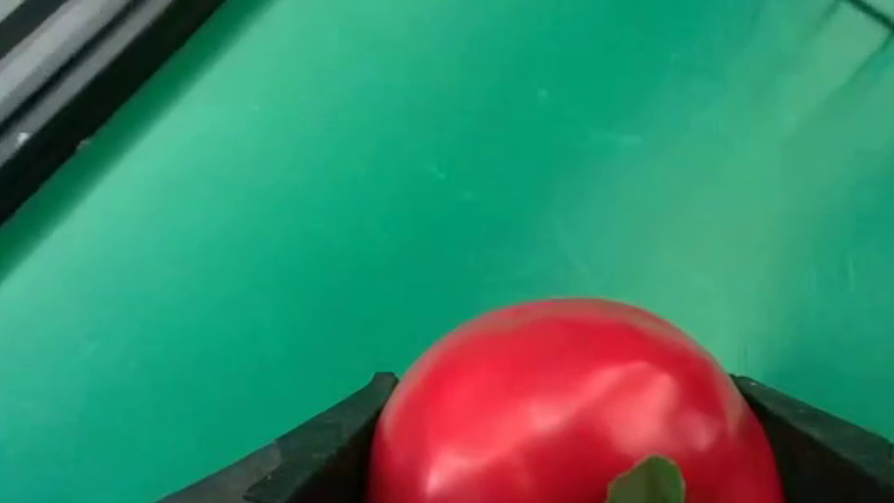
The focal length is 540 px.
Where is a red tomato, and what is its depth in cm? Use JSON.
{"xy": [568, 389], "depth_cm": 7.0}
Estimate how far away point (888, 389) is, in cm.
20.3
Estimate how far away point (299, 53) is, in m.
0.23
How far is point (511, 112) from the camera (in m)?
0.22
